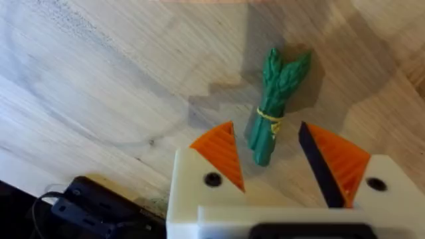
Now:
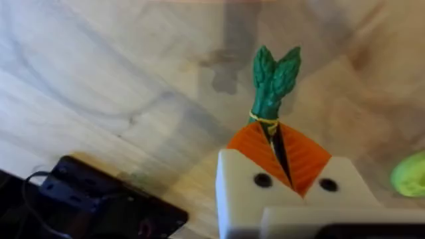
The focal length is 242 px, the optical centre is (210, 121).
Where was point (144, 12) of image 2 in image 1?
[173, 24]
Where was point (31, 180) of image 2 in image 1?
[43, 199]
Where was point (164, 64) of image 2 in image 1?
[192, 83]
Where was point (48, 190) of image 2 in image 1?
[60, 211]
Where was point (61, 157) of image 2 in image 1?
[75, 178]
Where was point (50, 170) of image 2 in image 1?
[62, 192]
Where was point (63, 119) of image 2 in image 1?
[78, 139]
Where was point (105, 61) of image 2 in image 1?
[127, 78]
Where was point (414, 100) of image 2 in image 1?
out of view
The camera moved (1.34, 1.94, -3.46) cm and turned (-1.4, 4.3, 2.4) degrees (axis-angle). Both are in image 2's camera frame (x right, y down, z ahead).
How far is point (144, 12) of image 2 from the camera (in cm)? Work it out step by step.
In image 1: (173, 24)
Lens distortion: small
With the camera's turn undone = (173, 24) rotated by (1.4, -4.3, -2.4) degrees = (149, 18)
Parallax in y = 18 - 12 = 6 px, too small to triangulate
Estimated depth ~ 21.0 cm
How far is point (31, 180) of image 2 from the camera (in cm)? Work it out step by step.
In image 1: (43, 199)
Lens distortion: small
With the camera's turn undone = (43, 199) rotated by (1.4, -4.3, -2.4) degrees = (20, 204)
Parallax in y = 204 - 180 = 24 px
Pixels from centre = 204 - 121 = 83 px
Depth = (focal length * move down - pixels from centre * move ahead) / parallax = (242 * 1.94 - 83 * (-3.46)) / 24 = (469.48 - (-287.18)) / 24 = 756.66 / 24 = 31.5 cm
